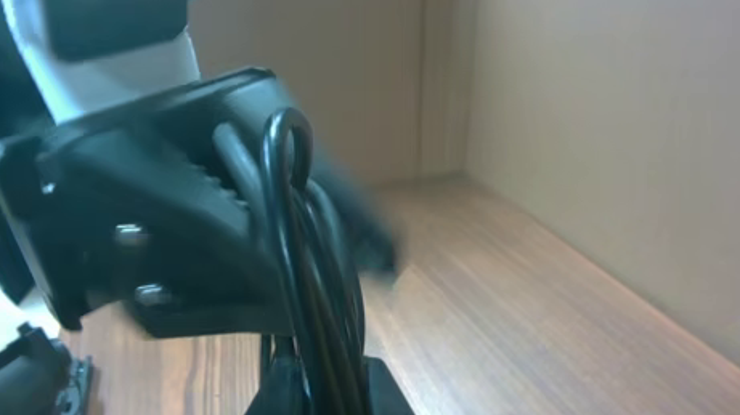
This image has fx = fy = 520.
the depth at pixel (642, 76)?
Answer: 0.697 m
How far apart, point to point, are pixel (671, 93) and pixel (344, 161)?
Answer: 0.587 m
I'd like to know the distance between pixel (713, 247) and pixel (439, 16).
Answer: 0.606 m
If you stretched a string from pixel (642, 76) straight to pixel (429, 52), how long would it be?
Answer: 0.423 m
